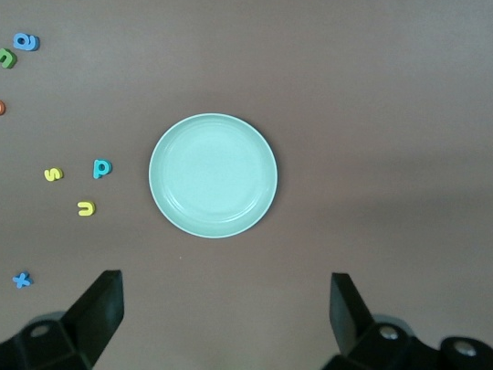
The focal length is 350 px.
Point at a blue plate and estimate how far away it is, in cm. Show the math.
Pixel: (213, 169)
Edges: (149, 175), (277, 175)
Span in the image = 277 - 149 = 128 px
True span ≈ 19.8 cm
Distance = focal length · true span / span in the image = 350 · 19.8 / 128 = 54.1 cm
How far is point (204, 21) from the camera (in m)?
0.53
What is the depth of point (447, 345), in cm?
9.7
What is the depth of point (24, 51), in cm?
54.4
